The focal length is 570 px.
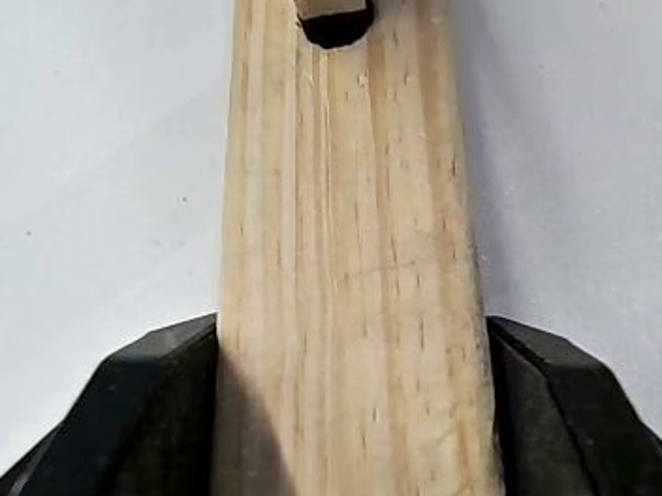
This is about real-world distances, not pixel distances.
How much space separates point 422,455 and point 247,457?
2.4cm

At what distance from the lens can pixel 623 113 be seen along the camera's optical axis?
0.365 feet

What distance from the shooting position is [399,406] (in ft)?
0.251

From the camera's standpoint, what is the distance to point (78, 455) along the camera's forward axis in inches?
2.40

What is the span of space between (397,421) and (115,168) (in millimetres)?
82

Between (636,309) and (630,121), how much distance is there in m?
0.039

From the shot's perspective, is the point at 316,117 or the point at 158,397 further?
the point at 316,117

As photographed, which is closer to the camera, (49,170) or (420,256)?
(420,256)

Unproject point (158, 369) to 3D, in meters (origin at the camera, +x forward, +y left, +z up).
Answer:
(0.070, 0.021, -0.015)

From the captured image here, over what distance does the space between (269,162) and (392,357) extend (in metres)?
0.040

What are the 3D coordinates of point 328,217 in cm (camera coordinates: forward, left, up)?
(9.2, 0.0, 0.5)

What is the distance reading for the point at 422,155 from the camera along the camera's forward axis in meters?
0.092

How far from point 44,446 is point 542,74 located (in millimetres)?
109

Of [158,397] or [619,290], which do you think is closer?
[158,397]

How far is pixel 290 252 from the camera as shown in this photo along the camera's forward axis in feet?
0.298

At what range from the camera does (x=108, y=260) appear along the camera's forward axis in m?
0.115

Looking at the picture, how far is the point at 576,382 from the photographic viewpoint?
66mm

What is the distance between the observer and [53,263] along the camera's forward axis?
117 millimetres

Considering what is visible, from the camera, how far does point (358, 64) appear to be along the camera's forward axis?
0.102 meters

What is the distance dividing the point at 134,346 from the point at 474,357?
0.047 metres

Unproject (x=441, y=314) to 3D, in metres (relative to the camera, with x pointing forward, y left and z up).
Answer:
(0.080, -0.016, -0.010)
